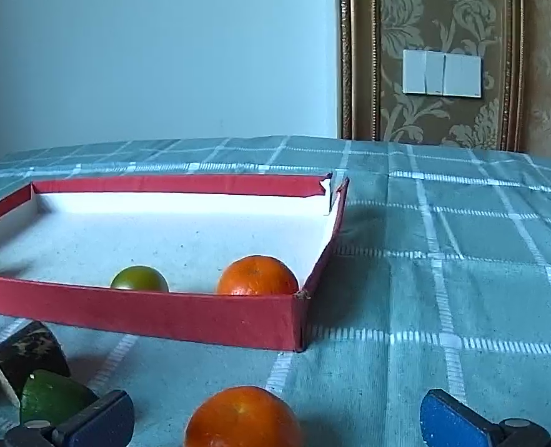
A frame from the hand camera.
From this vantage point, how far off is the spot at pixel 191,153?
64.7 cm
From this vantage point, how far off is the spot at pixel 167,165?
58.7 cm
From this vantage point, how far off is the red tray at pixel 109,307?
24.6 cm
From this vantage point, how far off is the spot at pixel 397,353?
22.9 cm
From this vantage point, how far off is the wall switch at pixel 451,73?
86.2 cm
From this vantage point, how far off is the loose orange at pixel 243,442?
14.6 cm
